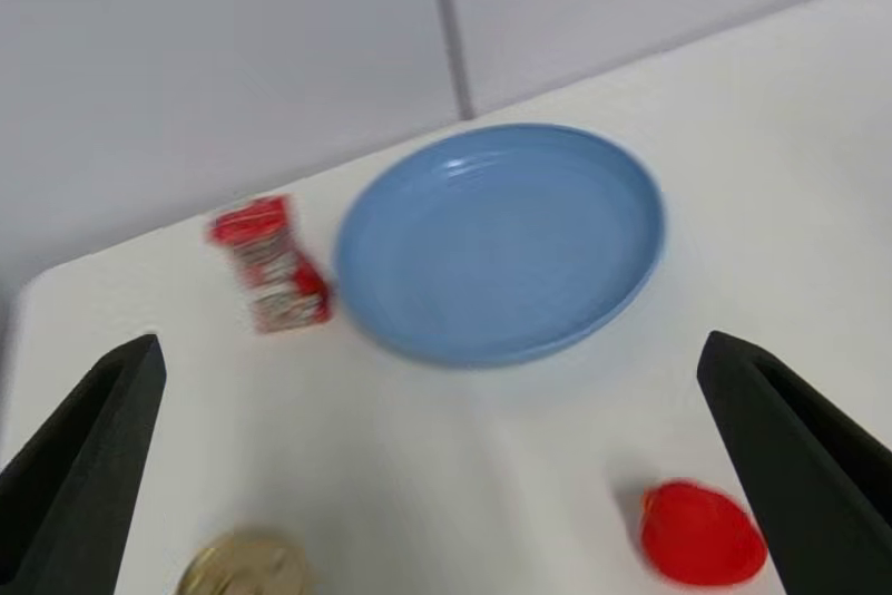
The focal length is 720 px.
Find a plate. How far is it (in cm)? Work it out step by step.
Location: (498, 244)
Edges: (336, 278), (664, 213)
Span in pixels = √((664 - 336)² + (278 - 213)²) = 334 px
True span ≈ 20.0 cm
Depth = focal length × true span / span in pixels = 720 × 20.0 / 334 = 43.1 cm
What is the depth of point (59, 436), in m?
0.093
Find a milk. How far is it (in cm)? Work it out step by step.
Location: (272, 263)
Edges: (240, 282), (304, 253)
Span in pixels = √((304 - 240)² + (282 - 253)²) = 70 px
True span ≈ 4.2 cm
Depth = focal length × true span / span in pixels = 720 × 4.2 / 70 = 43.2 cm
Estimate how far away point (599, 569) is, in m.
0.325
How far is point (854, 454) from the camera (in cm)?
9.0
